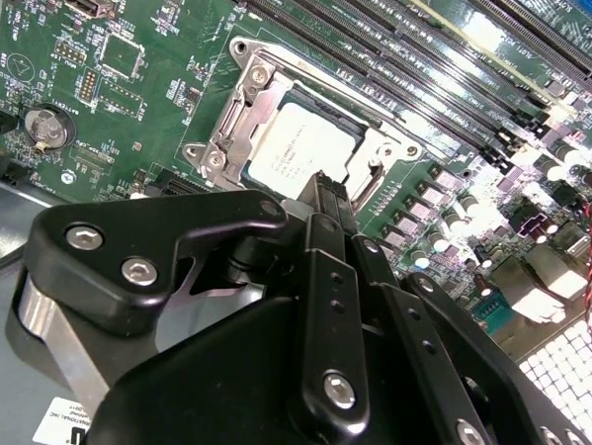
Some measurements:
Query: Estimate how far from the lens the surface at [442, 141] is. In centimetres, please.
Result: Its depth is about 19.0 centimetres.
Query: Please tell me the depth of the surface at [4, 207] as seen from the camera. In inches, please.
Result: Looks like 7.6 inches.
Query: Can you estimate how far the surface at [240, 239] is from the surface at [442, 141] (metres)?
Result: It comes to 0.127 metres.
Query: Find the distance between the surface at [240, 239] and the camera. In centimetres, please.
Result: 10.6 centimetres or so.
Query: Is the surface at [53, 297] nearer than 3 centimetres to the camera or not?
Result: no
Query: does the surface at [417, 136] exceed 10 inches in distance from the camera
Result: no
